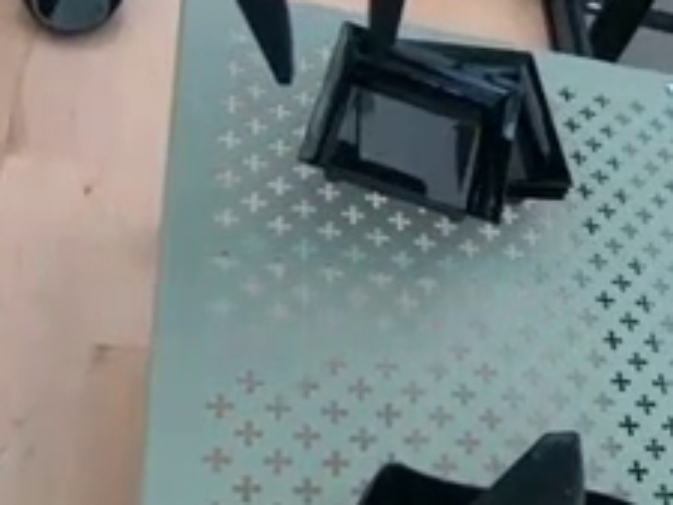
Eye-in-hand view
1. Where along the depth axis is the point at (501, 94), counting from the camera?
Options: 22.2 inches | 12.8 inches | 38.6 inches
12.8 inches
2. What depth does the camera see the point at (82, 162) at?
Options: 13.8 inches | 28.7 inches | 19.9 inches
19.9 inches
3. From where this photo was taken, how far away is the point at (261, 165)?
Options: 7.6 inches | 13.1 inches
13.1 inches
4. What distance separates the point at (210, 19) from the camera?
Options: 57.5 inches | 14.2 inches | 28.6 inches | 7.1 inches
14.2 inches
5. What's the distance from my viewpoint to the point at (617, 73)?
Options: 7.5 inches | 15.6 inches
15.6 inches
6. What's the camera depth reading for the point at (641, 159)?
Options: 7.7 inches | 14.6 inches
14.6 inches
